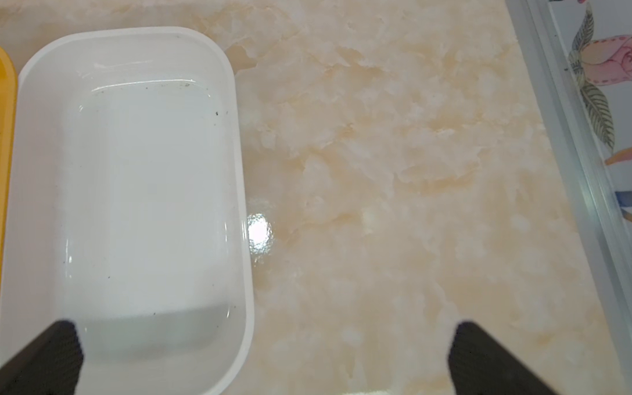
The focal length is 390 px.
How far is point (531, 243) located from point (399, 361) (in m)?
0.151

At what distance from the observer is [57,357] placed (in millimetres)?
87

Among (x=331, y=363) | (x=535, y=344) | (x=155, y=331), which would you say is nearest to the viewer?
(x=155, y=331)

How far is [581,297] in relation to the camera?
376 mm

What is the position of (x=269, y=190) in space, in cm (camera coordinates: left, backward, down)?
(4.2, -34.2, -0.8)

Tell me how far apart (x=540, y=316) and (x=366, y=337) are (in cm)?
14.7

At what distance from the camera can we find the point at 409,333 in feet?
1.135

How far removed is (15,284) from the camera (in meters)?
0.247

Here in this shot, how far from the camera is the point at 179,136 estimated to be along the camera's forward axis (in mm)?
329

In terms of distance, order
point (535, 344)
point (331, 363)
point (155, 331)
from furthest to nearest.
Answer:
point (535, 344)
point (331, 363)
point (155, 331)

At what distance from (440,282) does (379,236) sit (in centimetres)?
5.9

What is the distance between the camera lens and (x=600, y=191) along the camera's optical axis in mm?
421

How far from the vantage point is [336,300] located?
339mm

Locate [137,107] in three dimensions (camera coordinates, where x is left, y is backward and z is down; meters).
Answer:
(0.161, -0.325, -0.075)

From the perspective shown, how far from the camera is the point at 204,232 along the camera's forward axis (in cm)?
32.3

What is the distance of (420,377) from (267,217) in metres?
0.165

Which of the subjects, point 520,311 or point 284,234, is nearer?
point 284,234

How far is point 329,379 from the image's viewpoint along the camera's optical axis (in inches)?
12.97

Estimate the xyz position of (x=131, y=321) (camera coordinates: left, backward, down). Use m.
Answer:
(0.145, -0.305, 0.088)

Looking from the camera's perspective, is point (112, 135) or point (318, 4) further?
point (318, 4)

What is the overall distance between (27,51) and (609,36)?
22.80 inches

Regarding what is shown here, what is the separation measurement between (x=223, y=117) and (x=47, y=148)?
0.146 m

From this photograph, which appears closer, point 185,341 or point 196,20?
point 185,341
